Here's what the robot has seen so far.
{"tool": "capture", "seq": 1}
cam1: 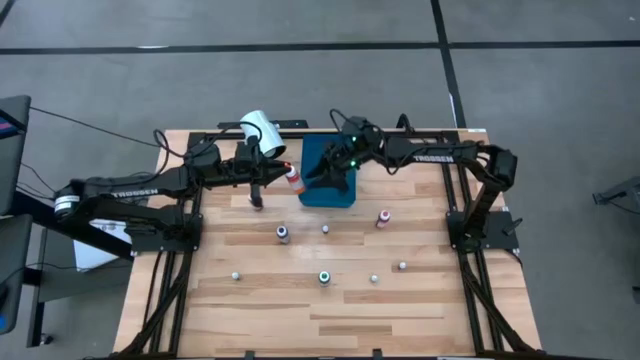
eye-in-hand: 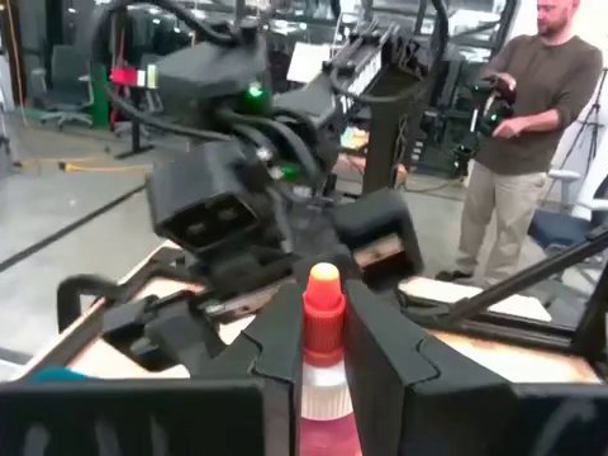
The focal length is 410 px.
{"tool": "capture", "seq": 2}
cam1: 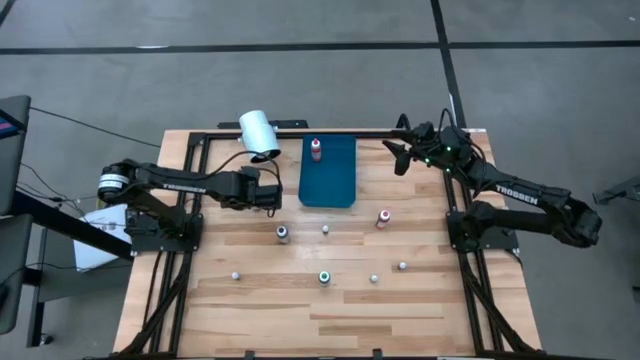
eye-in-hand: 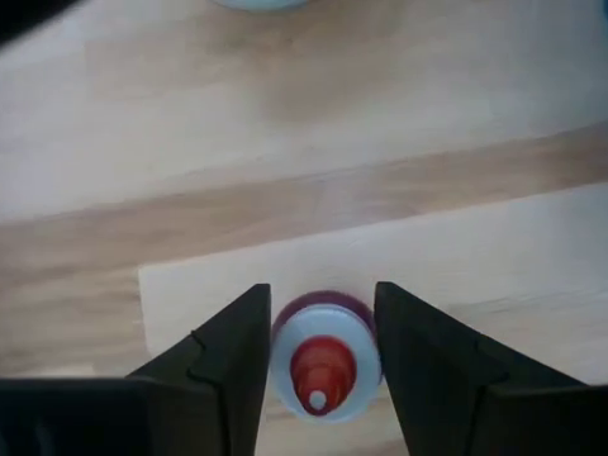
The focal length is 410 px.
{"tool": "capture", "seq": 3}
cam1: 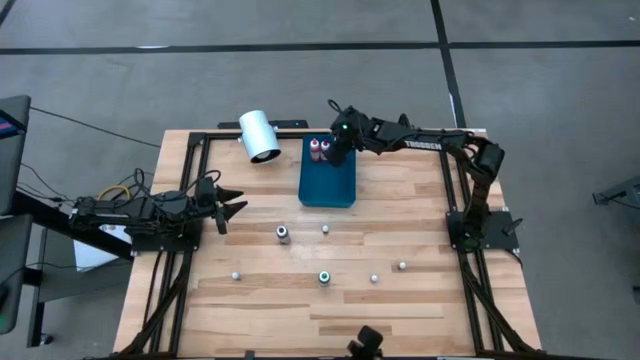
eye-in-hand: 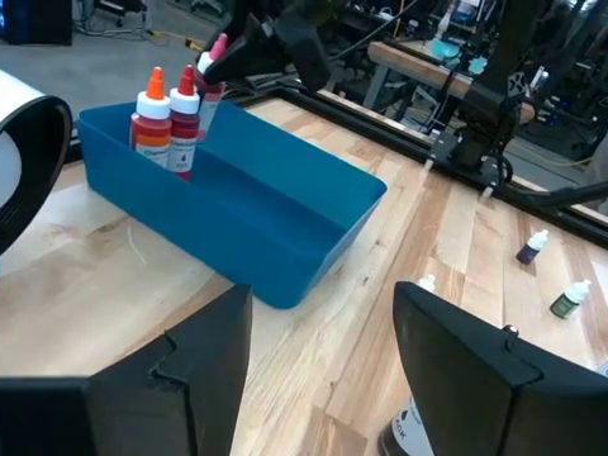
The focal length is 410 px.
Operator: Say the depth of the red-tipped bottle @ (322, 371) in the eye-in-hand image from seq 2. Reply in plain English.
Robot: Looking through the camera, the red-tipped bottle @ (322, 371) in the eye-in-hand image from seq 2 is about 98mm away.
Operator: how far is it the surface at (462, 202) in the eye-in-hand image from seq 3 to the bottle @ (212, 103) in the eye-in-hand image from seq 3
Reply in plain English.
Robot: The bottle @ (212, 103) in the eye-in-hand image from seq 3 lies at a distance from the surface at (462, 202) in the eye-in-hand image from seq 3 of about 428mm.
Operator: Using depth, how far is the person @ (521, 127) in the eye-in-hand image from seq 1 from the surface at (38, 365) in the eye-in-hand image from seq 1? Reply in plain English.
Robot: The distance separating the person @ (521, 127) in the eye-in-hand image from seq 1 and the surface at (38, 365) in the eye-in-hand image from seq 1 is roughly 1973mm.
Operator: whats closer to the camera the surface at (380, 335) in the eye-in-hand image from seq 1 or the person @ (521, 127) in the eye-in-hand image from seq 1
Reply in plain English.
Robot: Between the surface at (380, 335) in the eye-in-hand image from seq 1 and the person @ (521, 127) in the eye-in-hand image from seq 1, the one that comes first in depth is the surface at (380, 335) in the eye-in-hand image from seq 1.
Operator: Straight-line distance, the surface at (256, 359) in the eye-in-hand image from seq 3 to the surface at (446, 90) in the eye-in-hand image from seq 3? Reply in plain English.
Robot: The actual distance between the surface at (256, 359) in the eye-in-hand image from seq 3 and the surface at (446, 90) in the eye-in-hand image from seq 3 is close to 1911mm.
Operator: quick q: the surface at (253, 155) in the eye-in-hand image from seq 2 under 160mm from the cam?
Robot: No.
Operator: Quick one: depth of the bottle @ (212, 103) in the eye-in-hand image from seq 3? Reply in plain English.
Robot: The bottle @ (212, 103) in the eye-in-hand image from seq 3 appears at a camera distance of 406mm.
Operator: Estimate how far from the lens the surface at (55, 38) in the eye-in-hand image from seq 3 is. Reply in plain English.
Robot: From the lens, the surface at (55, 38) in the eye-in-hand image from seq 3 is about 2858mm away.
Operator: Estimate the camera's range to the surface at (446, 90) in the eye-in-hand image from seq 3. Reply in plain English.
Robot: The surface at (446, 90) in the eye-in-hand image from seq 3 lies at roughly 1913mm from the camera.
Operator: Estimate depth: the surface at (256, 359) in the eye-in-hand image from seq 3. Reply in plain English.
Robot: The depth at the surface at (256, 359) in the eye-in-hand image from seq 3 is 285mm.
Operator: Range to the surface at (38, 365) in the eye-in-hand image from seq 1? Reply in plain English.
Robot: The distance between the lens and the surface at (38, 365) in the eye-in-hand image from seq 1 is 463mm.
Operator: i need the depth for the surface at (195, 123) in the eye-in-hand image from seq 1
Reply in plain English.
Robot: The camera is separated from the surface at (195, 123) in the eye-in-hand image from seq 1 by 244mm.
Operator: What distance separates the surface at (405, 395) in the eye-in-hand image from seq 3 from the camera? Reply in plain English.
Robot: The z-distance from the camera to the surface at (405, 395) in the eye-in-hand image from seq 3 is 302mm.
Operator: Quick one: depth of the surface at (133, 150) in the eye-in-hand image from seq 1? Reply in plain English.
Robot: The z-distance from the camera to the surface at (133, 150) in the eye-in-hand image from seq 1 is 4402mm.
